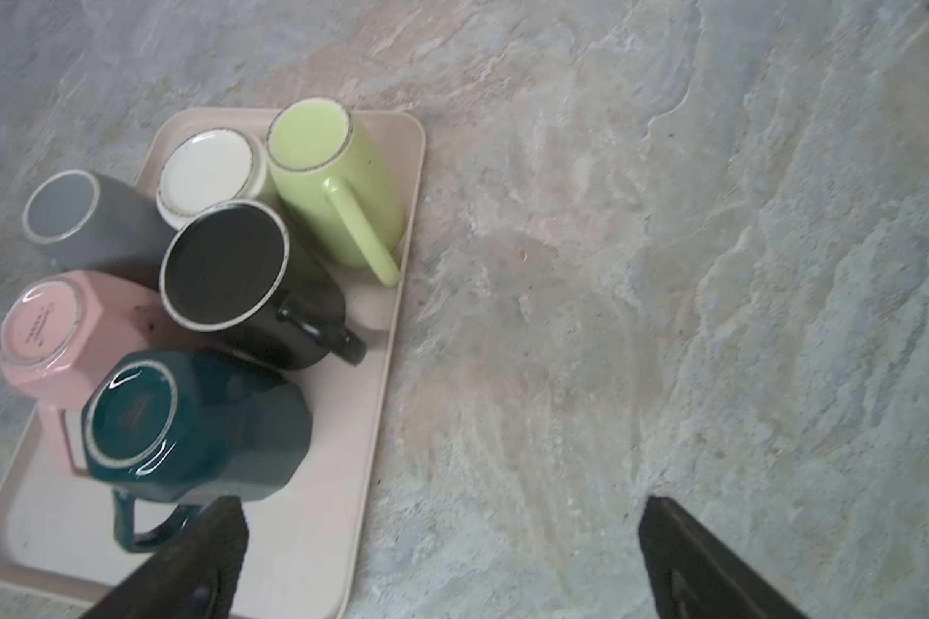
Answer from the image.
(1) Seen from the camera, which direction should I sweep my arm to get from the black mug at pixel x=235, y=270 over to the pink mug at pixel x=55, y=335: left or right?
Solution: left
(2) If a reach ended at the pink mug at pixel x=55, y=335 instead of the black mug at pixel x=235, y=270, which way must the arm go to fix it, left or right?
Solution: right
(3) Poking the teal mug at pixel x=176, y=424 so it moves away from the image's vertical centre line: left or right side?
Solution: right
